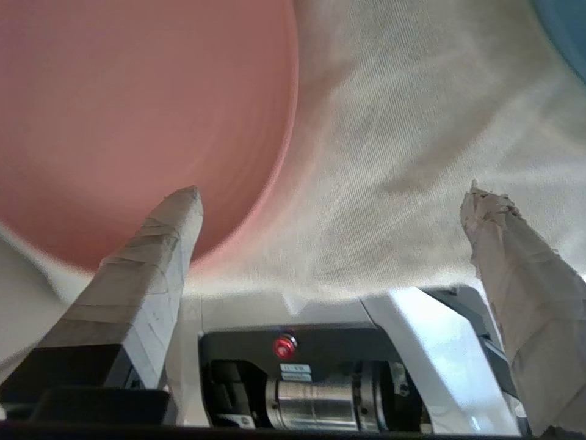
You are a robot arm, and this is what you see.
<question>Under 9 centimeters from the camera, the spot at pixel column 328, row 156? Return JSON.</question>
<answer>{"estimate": false}</answer>
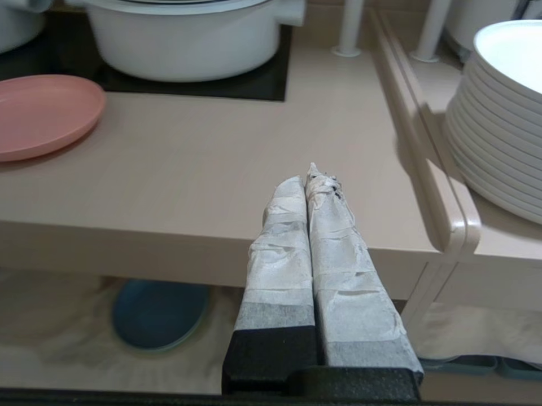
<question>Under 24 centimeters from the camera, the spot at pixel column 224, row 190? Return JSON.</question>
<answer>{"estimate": false}</answer>
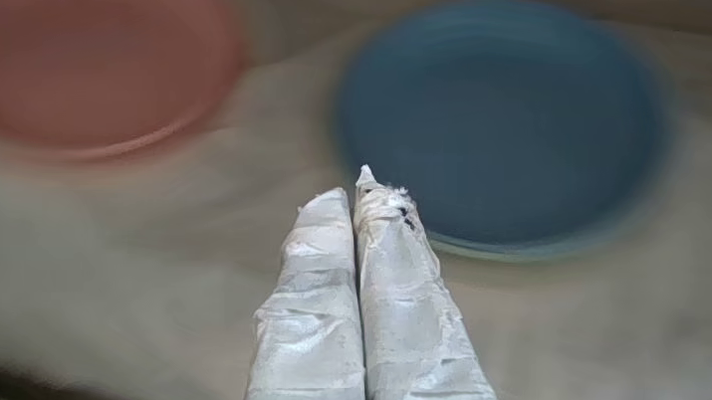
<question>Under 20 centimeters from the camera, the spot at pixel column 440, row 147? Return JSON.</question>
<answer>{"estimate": false}</answer>
